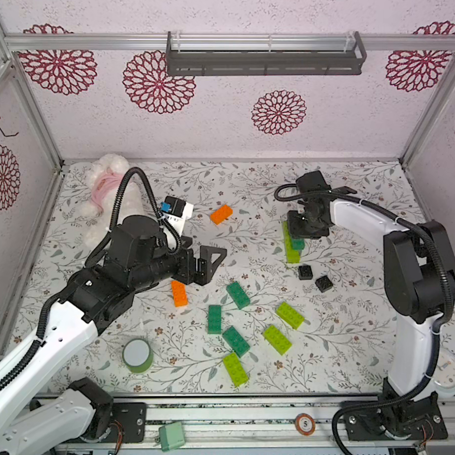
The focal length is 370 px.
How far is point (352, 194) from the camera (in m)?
0.739
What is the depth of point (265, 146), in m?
1.248
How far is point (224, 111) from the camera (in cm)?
113.8
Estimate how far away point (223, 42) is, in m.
0.953
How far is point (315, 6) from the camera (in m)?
0.897
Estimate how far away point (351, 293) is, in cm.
94.4
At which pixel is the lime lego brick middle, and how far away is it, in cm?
(287, 313), 89.0 cm
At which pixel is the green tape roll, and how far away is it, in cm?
(137, 353), 78.9 cm
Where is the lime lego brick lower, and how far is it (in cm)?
(279, 340), 84.8 cm
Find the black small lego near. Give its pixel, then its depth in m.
(324, 284), 0.935 m
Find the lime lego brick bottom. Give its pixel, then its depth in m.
(235, 369), 0.808 m
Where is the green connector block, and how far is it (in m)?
(173, 431), 0.732 m
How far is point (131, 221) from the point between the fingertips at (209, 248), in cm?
21.1
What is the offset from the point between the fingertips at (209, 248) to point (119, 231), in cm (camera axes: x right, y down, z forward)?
-12.7, -5.2, -19.3
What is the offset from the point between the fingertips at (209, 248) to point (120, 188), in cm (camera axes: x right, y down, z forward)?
-12.7, -11.5, -18.8
